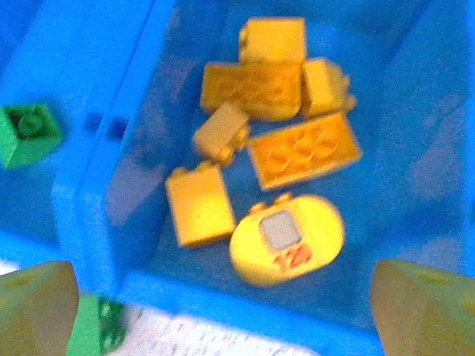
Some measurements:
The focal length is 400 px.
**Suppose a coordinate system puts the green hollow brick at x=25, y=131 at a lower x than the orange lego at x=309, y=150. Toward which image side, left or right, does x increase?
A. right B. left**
A. right

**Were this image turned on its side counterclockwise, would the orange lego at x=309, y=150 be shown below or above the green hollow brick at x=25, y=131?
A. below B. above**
B. above

